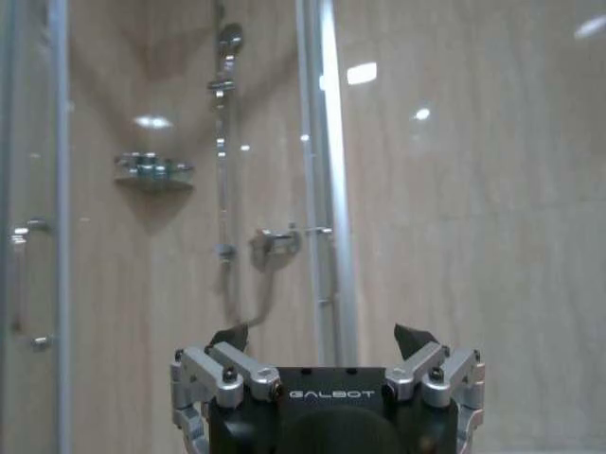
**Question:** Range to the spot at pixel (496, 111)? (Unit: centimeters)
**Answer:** It's about 120.2 cm away.

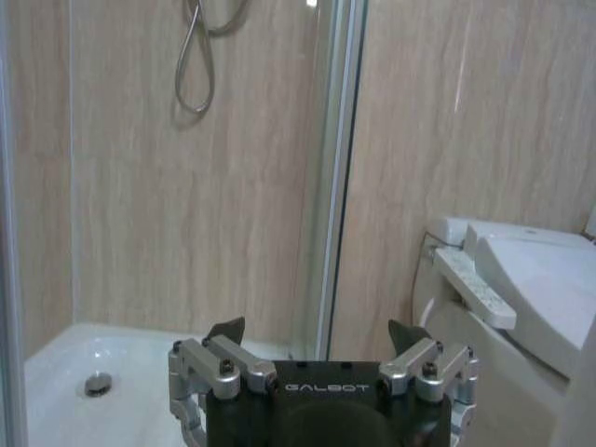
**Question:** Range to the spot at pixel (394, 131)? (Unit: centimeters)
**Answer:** It's about 112.1 cm away.

